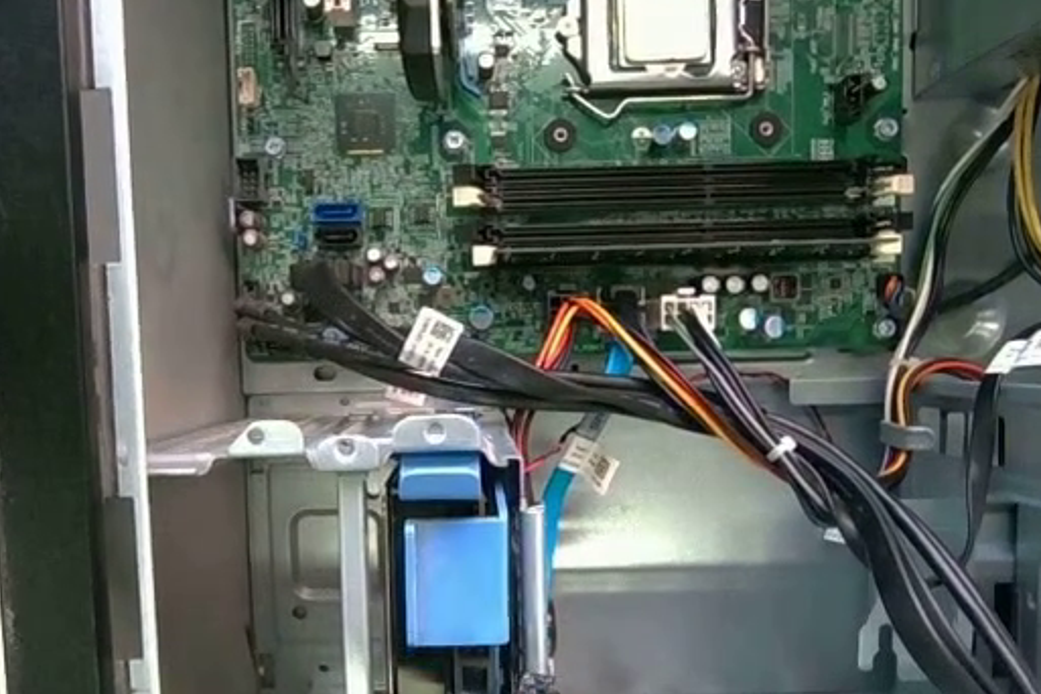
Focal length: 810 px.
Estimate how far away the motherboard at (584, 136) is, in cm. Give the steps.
True size ≈ 24.4 cm
Edges: (234, 136), (901, 136)
Apparent size = 901 - 234 = 667 px
Depth = focal length * true size / apparent size = 810 * 24.4 / 667 = 29.6 cm
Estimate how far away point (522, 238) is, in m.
0.284
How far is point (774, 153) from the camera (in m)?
0.291
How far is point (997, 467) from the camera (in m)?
0.244
